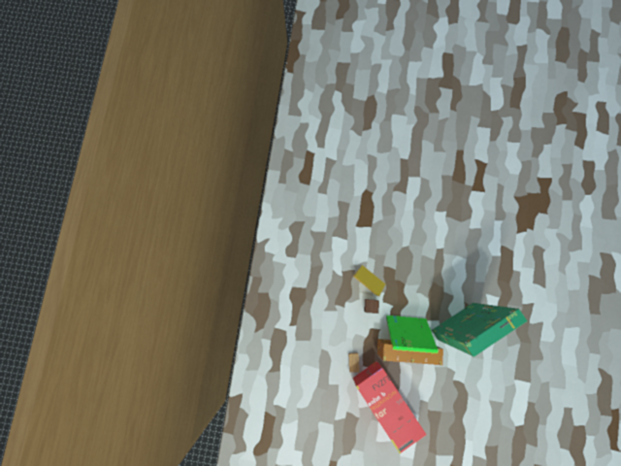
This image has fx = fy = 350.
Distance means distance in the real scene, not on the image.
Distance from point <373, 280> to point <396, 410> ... 293 mm
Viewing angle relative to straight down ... 8°
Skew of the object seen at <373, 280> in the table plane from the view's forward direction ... 48°
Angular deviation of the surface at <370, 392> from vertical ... 90°
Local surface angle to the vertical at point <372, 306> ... 90°
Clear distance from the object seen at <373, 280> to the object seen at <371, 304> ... 10 mm
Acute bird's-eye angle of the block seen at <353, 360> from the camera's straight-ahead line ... 0°
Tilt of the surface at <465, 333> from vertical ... 0°
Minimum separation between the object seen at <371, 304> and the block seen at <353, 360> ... 100 mm
